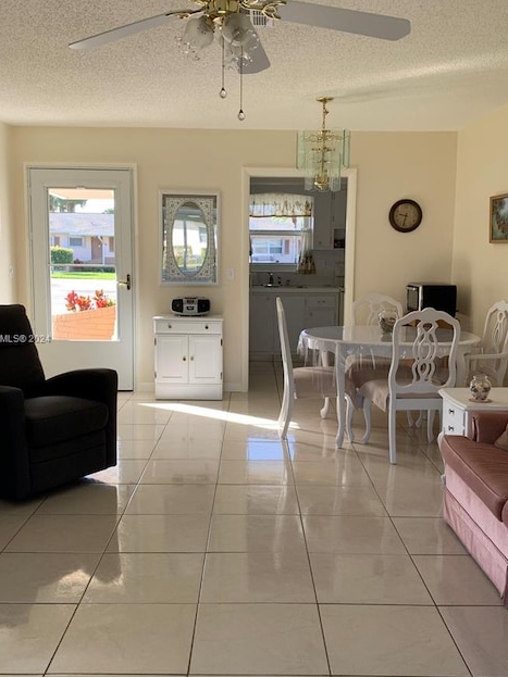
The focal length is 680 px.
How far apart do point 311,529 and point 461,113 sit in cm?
370

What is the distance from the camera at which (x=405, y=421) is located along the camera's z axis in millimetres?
5541

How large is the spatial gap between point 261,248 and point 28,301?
131 inches

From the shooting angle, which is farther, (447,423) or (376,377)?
(376,377)

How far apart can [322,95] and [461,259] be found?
84.8 inches

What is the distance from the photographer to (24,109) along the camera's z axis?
540cm

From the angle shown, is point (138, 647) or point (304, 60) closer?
point (138, 647)

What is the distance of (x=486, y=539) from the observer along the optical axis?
2809mm

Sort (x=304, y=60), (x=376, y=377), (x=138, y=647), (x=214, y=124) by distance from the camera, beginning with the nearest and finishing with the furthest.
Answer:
(x=138, y=647), (x=304, y=60), (x=376, y=377), (x=214, y=124)

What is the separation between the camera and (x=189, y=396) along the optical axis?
6263 mm

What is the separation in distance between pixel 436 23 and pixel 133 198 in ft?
11.9

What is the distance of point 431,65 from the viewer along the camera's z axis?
13.3 ft

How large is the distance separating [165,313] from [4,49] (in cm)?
304

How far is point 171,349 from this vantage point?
20.3 ft

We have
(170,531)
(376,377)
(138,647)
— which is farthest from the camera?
(376,377)

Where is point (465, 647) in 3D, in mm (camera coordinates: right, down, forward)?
(733, 1073, 2351)

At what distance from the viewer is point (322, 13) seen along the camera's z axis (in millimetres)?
2352

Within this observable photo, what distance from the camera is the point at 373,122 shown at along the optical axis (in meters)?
5.82

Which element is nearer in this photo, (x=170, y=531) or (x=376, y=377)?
(x=170, y=531)

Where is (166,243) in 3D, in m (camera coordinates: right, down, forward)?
(-0.82, -0.89, 6.38)

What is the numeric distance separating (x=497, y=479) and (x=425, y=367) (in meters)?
1.81

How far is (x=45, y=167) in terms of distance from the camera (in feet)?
20.5

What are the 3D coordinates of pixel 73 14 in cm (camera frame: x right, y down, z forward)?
(-85, -153, 321)
